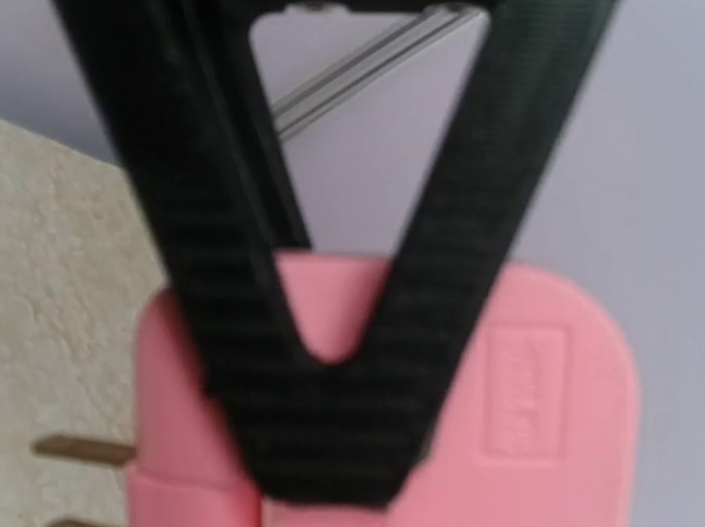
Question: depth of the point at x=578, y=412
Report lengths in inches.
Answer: The depth is 2.8 inches.

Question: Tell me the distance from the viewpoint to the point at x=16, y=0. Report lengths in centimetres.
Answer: Somewhere near 57.6 centimetres.

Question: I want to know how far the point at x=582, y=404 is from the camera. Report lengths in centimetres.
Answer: It's roughly 7.0 centimetres from the lens.

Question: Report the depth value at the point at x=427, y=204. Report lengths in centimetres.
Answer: The point at x=427, y=204 sits about 6.2 centimetres away.

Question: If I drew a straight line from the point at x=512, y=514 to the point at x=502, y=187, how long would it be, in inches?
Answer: Roughly 1.4 inches in a straight line.

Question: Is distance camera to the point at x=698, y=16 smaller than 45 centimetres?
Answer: No

